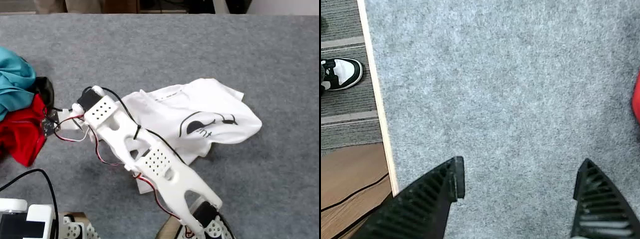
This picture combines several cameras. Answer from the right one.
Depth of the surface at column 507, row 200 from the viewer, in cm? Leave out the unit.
20.6
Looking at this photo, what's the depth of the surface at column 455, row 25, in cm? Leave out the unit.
18.8
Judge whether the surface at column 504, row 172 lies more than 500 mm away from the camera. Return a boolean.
False
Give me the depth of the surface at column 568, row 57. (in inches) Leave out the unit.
7.4
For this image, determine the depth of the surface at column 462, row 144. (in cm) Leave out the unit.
20.2
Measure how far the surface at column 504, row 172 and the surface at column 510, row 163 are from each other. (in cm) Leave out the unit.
0.8
